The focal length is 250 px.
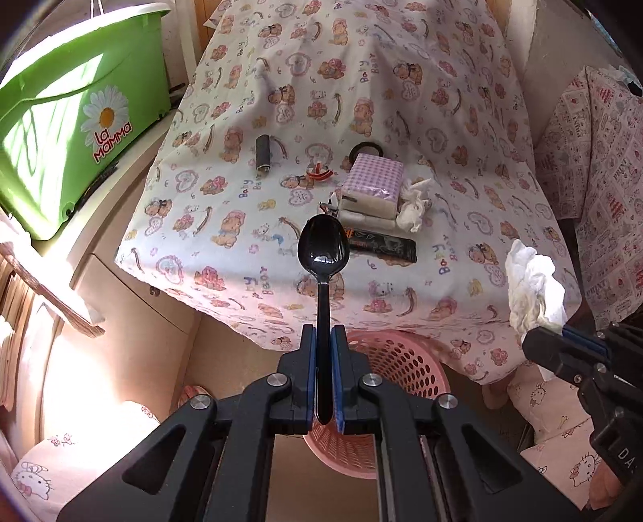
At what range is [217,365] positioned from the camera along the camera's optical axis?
546mm

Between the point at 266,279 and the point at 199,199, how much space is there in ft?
0.458

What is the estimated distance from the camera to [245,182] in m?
0.263

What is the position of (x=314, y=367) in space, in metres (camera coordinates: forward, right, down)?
(0.089, -0.002, 0.038)

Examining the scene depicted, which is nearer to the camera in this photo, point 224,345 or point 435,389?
point 435,389

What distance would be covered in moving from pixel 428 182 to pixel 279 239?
151 mm

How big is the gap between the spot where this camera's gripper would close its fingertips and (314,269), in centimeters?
3.5

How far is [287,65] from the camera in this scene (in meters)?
0.233

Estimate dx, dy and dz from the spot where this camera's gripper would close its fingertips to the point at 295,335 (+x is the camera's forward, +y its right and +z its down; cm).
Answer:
(31.6, -4.6, 9.2)

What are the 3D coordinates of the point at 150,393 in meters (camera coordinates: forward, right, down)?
(0.368, -0.347, 0.258)

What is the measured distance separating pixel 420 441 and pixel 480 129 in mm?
373

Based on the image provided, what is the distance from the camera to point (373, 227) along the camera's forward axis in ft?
0.723

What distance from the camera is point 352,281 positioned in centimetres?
19.3

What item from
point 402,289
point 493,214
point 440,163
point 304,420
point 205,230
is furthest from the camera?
point 440,163

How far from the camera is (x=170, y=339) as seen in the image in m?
0.450

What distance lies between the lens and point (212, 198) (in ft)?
0.818

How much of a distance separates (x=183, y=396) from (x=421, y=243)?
0.592m

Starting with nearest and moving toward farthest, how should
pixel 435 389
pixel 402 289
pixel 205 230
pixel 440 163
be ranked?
pixel 402 289 < pixel 205 230 < pixel 440 163 < pixel 435 389

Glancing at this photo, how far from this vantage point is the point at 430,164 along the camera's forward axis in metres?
0.273

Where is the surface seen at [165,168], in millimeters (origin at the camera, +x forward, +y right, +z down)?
(259, -203, -132)

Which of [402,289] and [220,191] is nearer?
[402,289]

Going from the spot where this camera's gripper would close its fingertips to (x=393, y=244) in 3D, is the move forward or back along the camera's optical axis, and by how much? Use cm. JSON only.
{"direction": "forward", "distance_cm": 7.6}

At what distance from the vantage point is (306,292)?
0.641 feet

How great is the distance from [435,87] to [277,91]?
20.3 centimetres

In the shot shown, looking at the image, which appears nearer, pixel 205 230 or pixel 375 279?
pixel 375 279

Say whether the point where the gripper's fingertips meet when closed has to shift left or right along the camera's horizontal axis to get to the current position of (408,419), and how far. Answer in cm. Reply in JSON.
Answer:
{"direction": "right", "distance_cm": 2.6}

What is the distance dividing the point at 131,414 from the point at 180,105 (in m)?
0.541
